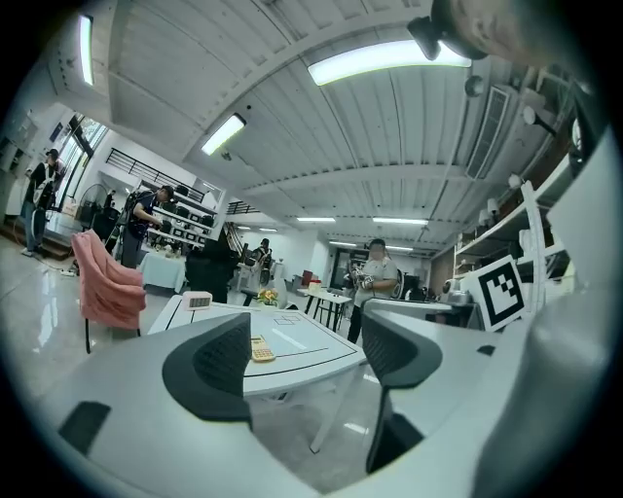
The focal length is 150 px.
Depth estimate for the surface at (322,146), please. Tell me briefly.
2.06m from the camera.

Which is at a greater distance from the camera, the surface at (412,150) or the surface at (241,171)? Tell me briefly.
The surface at (241,171), I'd say.

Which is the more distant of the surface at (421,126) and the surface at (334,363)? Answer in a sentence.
The surface at (421,126) is the farther one.

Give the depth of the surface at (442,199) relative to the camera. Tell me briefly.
2.36m or so.

